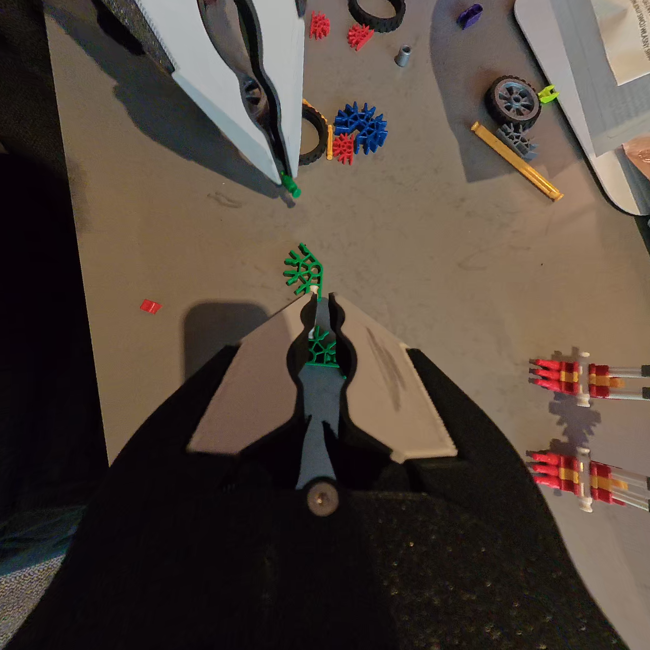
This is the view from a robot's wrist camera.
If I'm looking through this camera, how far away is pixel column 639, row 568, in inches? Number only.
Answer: 6.6
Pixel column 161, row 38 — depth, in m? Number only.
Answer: 0.107
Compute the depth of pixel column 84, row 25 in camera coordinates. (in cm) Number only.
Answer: 18.2
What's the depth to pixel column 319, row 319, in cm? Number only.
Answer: 17.0
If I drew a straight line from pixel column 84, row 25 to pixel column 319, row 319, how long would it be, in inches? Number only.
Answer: 9.9
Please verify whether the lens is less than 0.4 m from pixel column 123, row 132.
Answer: Yes.
